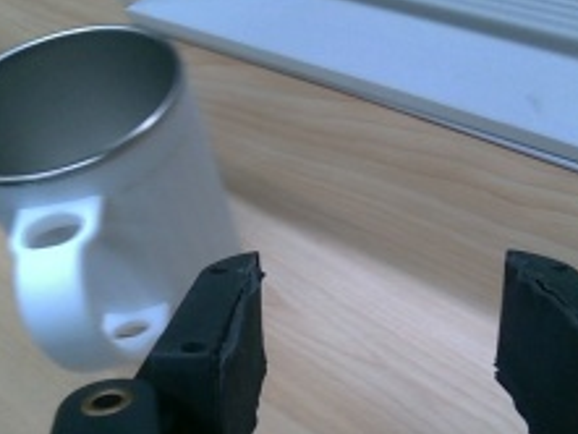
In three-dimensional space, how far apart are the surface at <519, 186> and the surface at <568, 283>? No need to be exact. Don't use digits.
two hundred six millimetres
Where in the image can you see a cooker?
not in frame
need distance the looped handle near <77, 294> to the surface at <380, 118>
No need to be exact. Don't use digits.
two hundred eight millimetres
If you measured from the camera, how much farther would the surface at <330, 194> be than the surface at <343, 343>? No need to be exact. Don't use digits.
fifty-eight millimetres
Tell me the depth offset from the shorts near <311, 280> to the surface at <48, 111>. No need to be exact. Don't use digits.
not in view
